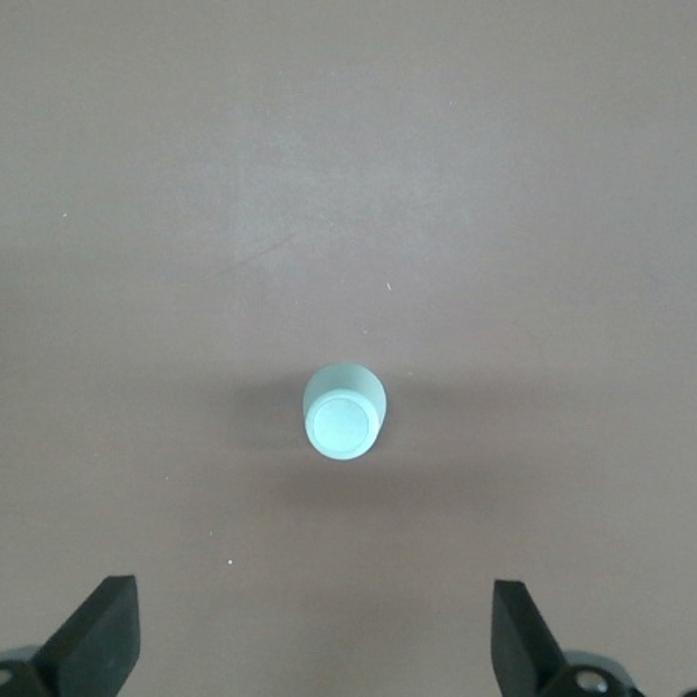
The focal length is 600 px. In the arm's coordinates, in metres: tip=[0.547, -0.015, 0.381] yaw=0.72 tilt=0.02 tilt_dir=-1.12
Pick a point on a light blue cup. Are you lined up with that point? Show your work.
Light blue cup: pixel (346, 395)
Spot straight below the gripper: (345, 403)
Offset right in the picture ≈ 0.000 m
Offset up in the picture ≈ 0.006 m
Picture right, in the arm's axes = (cos(yaw), sin(yaw)) = (cos(0.72), sin(0.72)) = (0.752, 0.659)
Picture up, in the arm's axes = (-sin(yaw), cos(yaw)) = (-0.659, 0.752)
Move = offset right * picture right + offset up * picture up = 0.000 * (0.752, 0.659) + 0.006 * (-0.659, 0.752) = (-0.004, 0.005) m
New position = tip + move = (0.547, -0.015) + (-0.004, 0.005) = (0.543, -0.010) m
Length of the move = sqrt((-0.004)^2 + 0.005^2) = 0.006 m
Lined up (within 0.02 m)? 0.006 < 0.02, so yes
